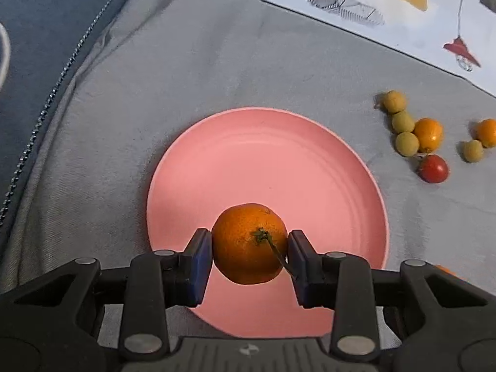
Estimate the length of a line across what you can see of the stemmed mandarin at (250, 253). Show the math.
Actual size ≈ 3.2 cm
Opposite edges: (247, 203), (253, 284)
Size in pixels = √((253 - 247)² + (284 - 203)²) = 81 px
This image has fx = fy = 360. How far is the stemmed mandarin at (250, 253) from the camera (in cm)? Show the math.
Distance = focal length × actual size / size in pixels = 360 × 3.2 / 81 = 14.2 cm
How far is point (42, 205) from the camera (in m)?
0.23
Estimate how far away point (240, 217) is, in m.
0.14
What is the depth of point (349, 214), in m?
0.31
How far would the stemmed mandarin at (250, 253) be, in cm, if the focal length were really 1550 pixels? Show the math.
Distance = focal length × actual size / size in pixels = 1550 × 3.2 / 81 = 61.2 cm
